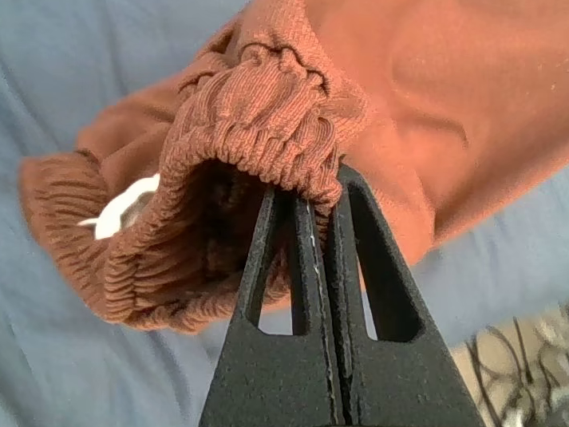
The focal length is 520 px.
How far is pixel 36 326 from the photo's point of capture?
0.309m

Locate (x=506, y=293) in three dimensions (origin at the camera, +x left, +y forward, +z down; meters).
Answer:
(-0.238, 0.562, 0.085)

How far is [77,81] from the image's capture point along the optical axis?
1.200 feet

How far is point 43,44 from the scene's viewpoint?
14.17 inches

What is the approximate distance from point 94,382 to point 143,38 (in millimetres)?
260

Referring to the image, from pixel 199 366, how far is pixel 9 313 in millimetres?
124

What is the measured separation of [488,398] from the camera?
1.098 metres

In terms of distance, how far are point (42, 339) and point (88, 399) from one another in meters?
0.046

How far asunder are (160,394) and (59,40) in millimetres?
260

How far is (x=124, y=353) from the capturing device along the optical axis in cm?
33.1

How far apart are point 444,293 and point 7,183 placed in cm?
37.9

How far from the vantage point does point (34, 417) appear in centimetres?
29.3

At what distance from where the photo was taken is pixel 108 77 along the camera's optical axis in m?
0.380

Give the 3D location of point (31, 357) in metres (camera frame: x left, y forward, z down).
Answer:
(0.149, 0.303, 0.085)

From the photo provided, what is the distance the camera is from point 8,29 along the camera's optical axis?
1.147 feet

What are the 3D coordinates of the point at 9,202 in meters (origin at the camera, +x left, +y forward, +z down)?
(0.173, 0.318, -0.007)

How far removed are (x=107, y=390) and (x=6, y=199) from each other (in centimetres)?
13.5

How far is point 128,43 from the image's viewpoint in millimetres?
398
